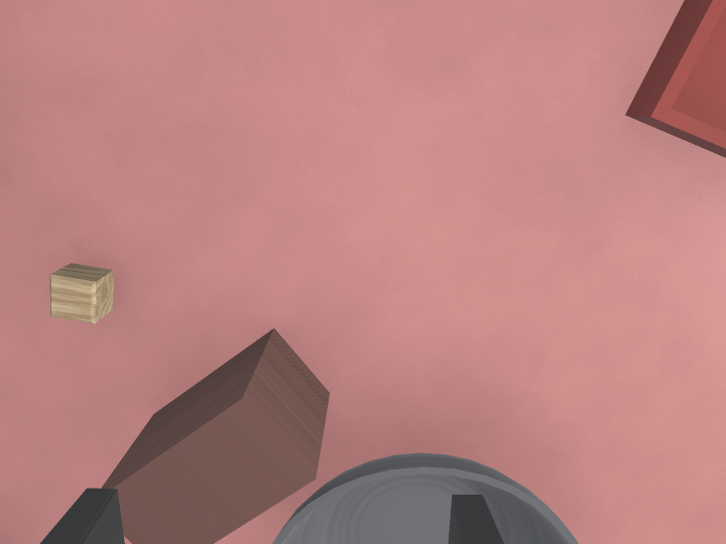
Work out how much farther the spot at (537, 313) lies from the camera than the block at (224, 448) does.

1.7 inches.

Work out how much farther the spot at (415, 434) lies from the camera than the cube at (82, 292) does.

1.3 inches.

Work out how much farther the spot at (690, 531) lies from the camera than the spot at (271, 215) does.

1.5 inches.

